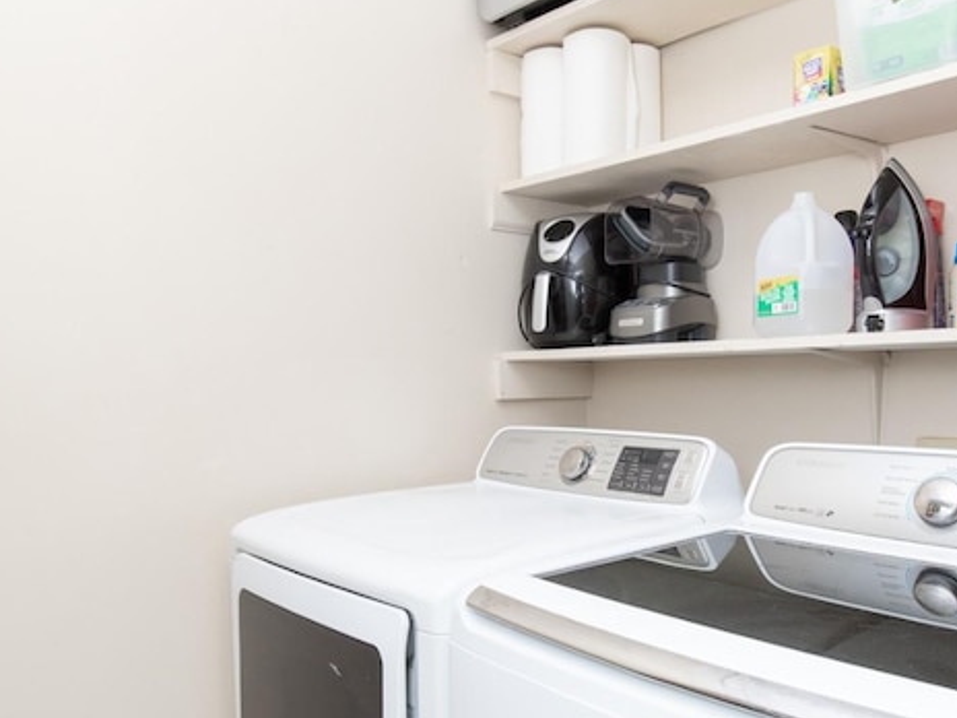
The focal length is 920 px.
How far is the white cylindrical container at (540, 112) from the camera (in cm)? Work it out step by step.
Edge pixels: (541, 47), (540, 176)
Physical size across the view: about 30.9 cm
Size in pixels = sqrt((541 - 540)^2 + (176 - 47)^2) = 129 px
Distance from the camera = focal length * physical size / size in pixels = 920 * 30.9 / 129 = 220.4 cm
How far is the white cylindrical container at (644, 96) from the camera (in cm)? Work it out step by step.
Edge pixels: (646, 43), (646, 151)
Physical size across the view: about 25.9 cm
Size in pixels = 151 - 43 = 108 px
Distance from the camera = focal length * physical size / size in pixels = 920 * 25.9 / 108 = 220.6 cm
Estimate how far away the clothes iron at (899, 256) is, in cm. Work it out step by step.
Edge pixels: (895, 159), (898, 331)
Physical size across the view: about 31.3 cm
Size in pixels = sqrt((898 - 895)^2 + (331 - 159)^2) = 172 px
Distance from the camera = focal length * physical size / size in pixels = 920 * 31.3 / 172 = 167.4 cm
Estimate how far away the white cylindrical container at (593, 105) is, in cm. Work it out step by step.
Edge pixels: (595, 27), (598, 161)
Physical size across the view: about 30.8 cm
Size in pixels = sqrt((598 - 595)^2 + (161 - 27)^2) = 134 px
Distance from the camera = focal length * physical size / size in pixels = 920 * 30.8 / 134 = 211.5 cm
